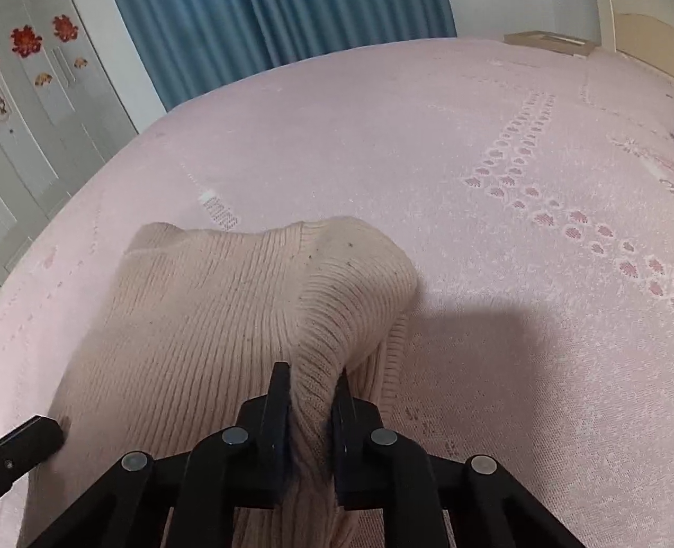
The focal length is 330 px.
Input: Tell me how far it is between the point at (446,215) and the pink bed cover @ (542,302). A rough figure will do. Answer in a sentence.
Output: Going straight from the point at (446,215) to the pink bed cover @ (542,302) covers 10 cm.
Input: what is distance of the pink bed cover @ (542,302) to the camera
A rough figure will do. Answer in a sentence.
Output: The estimated depth of the pink bed cover @ (542,302) from the camera is 17 cm.
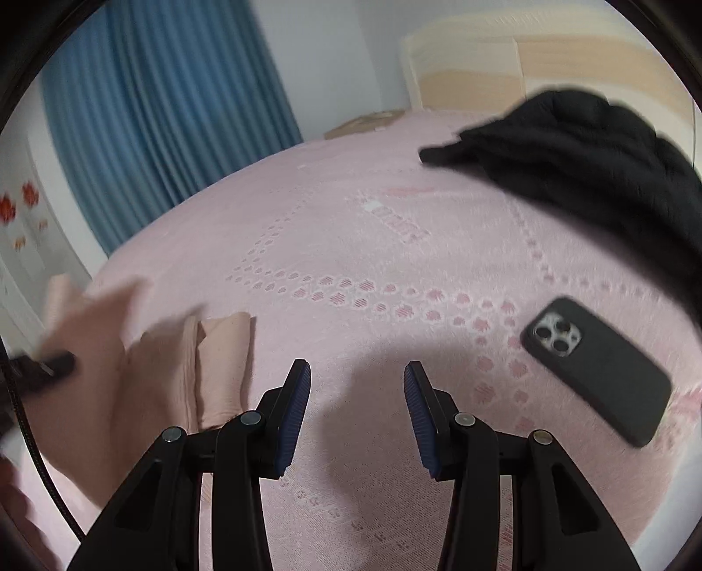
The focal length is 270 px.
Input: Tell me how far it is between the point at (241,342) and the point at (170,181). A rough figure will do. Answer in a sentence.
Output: Going straight from the point at (241,342) to the point at (170,181) covers 204 cm.
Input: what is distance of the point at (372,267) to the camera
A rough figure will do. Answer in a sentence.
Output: The estimated depth of the point at (372,267) from the camera is 32 cm.
